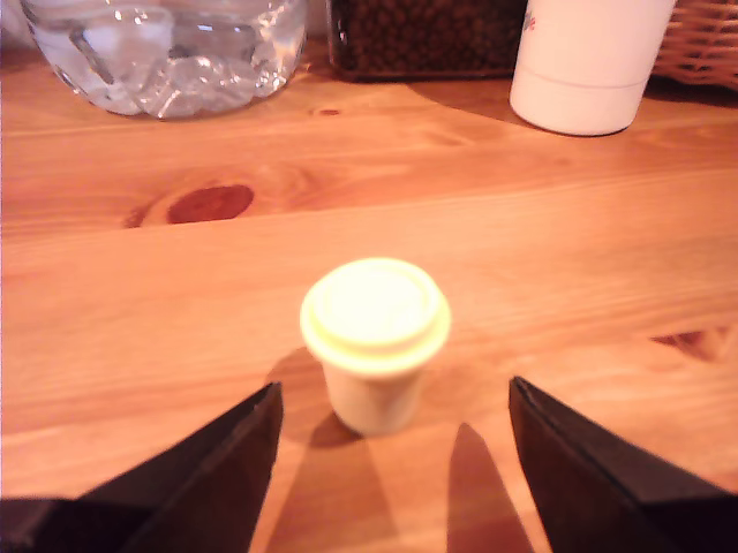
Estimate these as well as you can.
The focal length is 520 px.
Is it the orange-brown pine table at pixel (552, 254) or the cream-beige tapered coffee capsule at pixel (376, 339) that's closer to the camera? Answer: the cream-beige tapered coffee capsule
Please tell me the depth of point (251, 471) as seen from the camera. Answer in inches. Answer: 4.4 inches
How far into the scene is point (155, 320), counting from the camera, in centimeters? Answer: 17.6 centimeters
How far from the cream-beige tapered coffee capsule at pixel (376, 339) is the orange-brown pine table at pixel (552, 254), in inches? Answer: 4.6 inches
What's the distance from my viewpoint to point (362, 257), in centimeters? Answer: 20.2 centimeters
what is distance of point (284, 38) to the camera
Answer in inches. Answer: 11.4 inches
